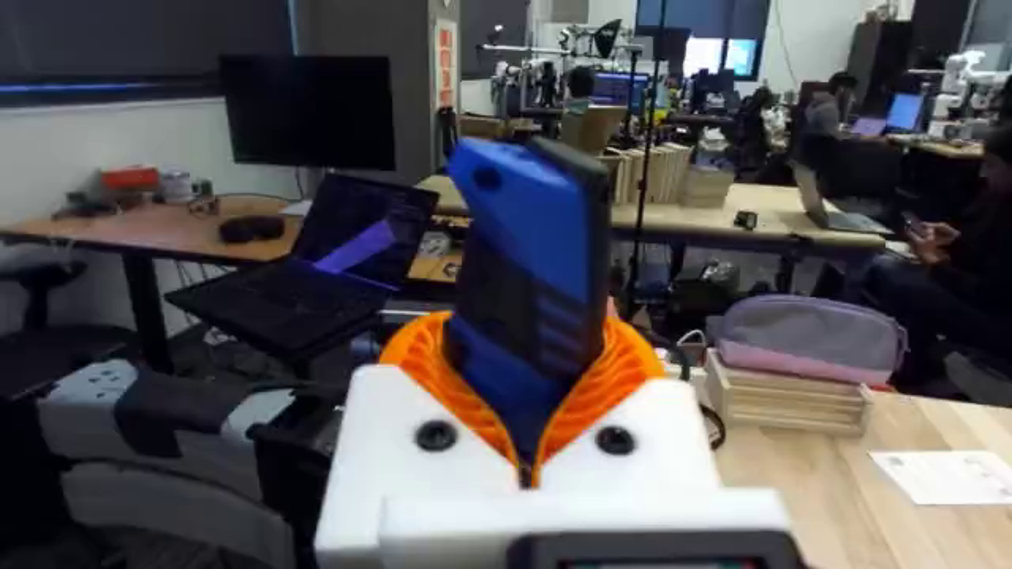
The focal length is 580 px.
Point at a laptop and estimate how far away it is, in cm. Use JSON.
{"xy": [304, 299], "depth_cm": 99.2}
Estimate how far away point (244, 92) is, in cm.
180.7
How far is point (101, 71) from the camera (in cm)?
191.7
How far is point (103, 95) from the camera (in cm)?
192.4
